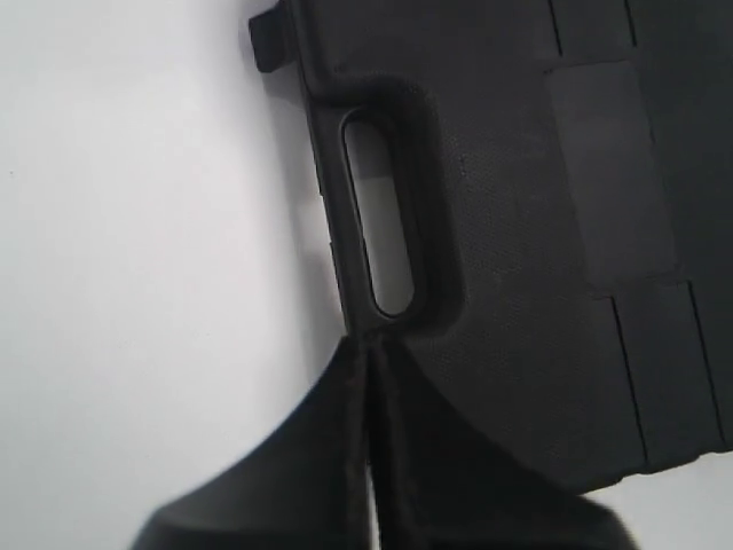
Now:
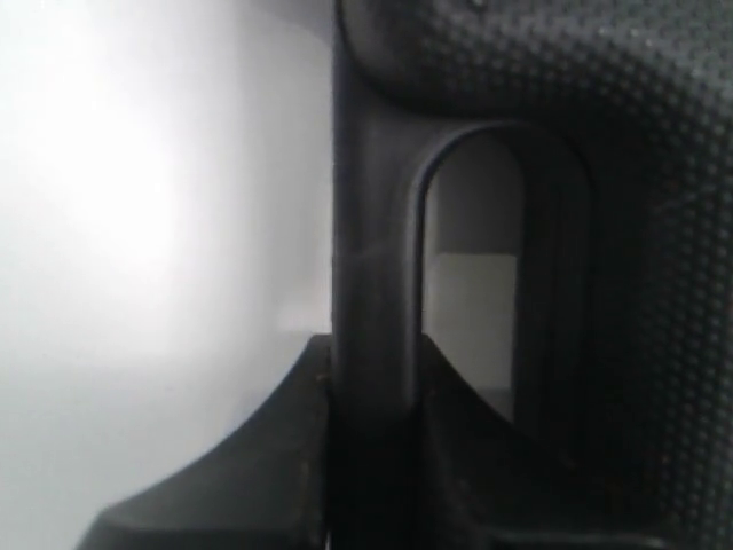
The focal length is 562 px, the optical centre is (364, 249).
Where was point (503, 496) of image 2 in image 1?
on the gripper
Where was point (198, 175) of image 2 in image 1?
[193, 152]
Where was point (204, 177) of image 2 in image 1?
[195, 152]
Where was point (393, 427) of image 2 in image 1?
moved
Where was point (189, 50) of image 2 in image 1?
[188, 103]
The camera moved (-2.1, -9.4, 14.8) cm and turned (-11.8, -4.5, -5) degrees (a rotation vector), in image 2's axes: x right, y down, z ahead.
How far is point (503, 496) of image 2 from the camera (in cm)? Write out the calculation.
Match in image 1: it moves with the camera, so can't triangulate
Depth ≈ 6.0 cm
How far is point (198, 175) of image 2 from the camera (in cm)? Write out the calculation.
Match in image 1: (193, 152)
Lens distortion: small
With the camera's turn undone = (193, 152) rotated by (11.8, 4.5, 5) degrees = (246, 16)
Parallax in y = 16 - 175 = -159 px
Pixels from centre = 16 - 249 = -233 px
Depth = (focal length * move down - pixels from centre * move ahead) / parallax = (562 * (-9.4) - (-233) * 14.8) / (-159) = (-5282.8 - (-3448.4)) / (-159) = -1834.4 / (-159) = 11.5 cm
